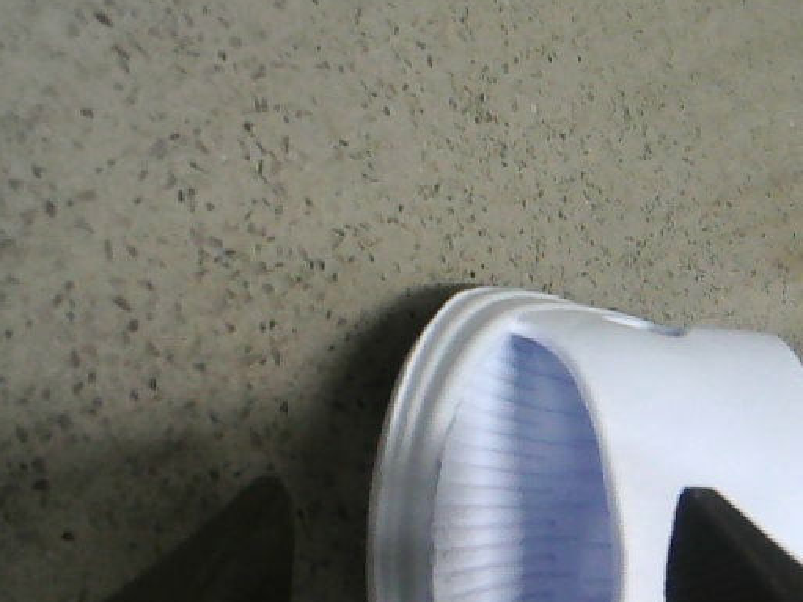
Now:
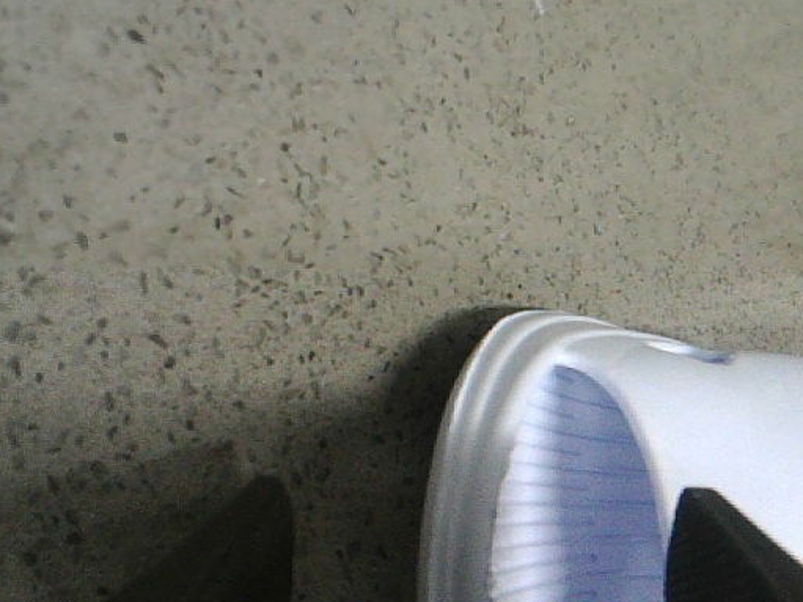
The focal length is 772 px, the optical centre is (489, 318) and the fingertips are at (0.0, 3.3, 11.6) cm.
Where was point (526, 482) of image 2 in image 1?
[482, 447]
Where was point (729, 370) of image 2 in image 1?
[684, 343]
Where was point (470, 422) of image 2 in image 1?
[422, 387]
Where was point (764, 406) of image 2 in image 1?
[715, 376]
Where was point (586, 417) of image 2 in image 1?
[543, 388]
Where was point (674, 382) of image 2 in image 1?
[629, 355]
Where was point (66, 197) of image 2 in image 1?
[35, 167]
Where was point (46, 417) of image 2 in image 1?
[14, 371]
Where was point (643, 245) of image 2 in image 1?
[610, 231]
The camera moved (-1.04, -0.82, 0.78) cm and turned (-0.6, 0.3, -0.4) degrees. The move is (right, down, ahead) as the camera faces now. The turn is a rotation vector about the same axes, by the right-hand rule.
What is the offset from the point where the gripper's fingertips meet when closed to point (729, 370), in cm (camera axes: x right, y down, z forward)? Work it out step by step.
Match in image 1: (684, 343)
Lens distortion: small
Without the rotation = (684, 343) rotated by (0.6, -0.3, 0.4) degrees = (679, 336)
Shift in x = 679 − 729 = -50 px
Pixels from centre = 679 − 489 = 190 px
Depth = (focal length × move right − pixels from centre × move ahead) ÷ shift = (772 × (-1.04) − 190 × 0.78) ÷ (-50) = (-802.88 − 148.2) ÷ (-50) = -951.08 ÷ (-50) = 19.0 cm
Right of the camera = (x − centre x) × depth ÷ focal length = (729 − 489) × 19.0 ÷ 772 = 5.9 cm
Down from the camera = (y − centre y) × depth ÷ focal length = (370 − 318) × 19.0 ÷ 772 = 1.3 cm
Offset = (right, down, depth) − fingertips = (5.9, 1.3, 19.0) − (0.0, 3.3, 11.6) = (5.9, -2.0, 7.4) cm
Would the fingertips close on that exact spot? no
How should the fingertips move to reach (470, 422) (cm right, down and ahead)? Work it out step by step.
Match in image 1: (422, 387)
Lens distortion: small
Without the rotation = (422, 387) rotated by (0.6, -0.3, 0.4) degrees = (418, 378)
Shift in x = 418 − 470 = -52 px
Pixels from centre = 418 − 489 = -71 px
Depth = (focal length × move right − pixels from centre × move ahead) ÷ shift = (772 × (-1.04) − (-71) × 0.78) ÷ (-52) = (-802.88 − (-55.38)) ÷ (-52) = -747.5 ÷ (-52) = 14.4 cm
Right of the camera = (x − centre x) × depth ÷ focal length = (470 − 489) × 14.4 ÷ 772 = -0.4 cm
Down from the camera = (y − centre y) × depth ÷ focal length = (422 − 318) × 14.4 ÷ 772 = 1.9 cm
Offset = (right, down, depth) − fingertips = (-0.4, 1.9, 14.4) − (0.0, 3.3, 11.6) = (-0.4, -1.4, 2.8) cm
Would the fingertips close on that exact spot? no
